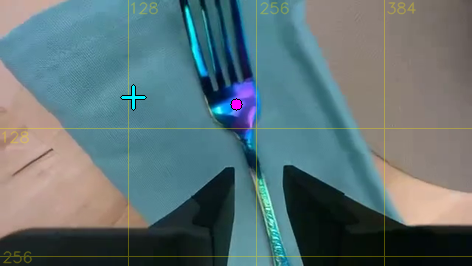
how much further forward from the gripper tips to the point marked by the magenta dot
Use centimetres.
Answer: 2.1 centimetres
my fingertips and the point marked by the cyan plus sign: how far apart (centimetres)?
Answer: 7.1 centimetres
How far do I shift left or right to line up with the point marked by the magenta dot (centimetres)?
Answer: left by 1.1 centimetres
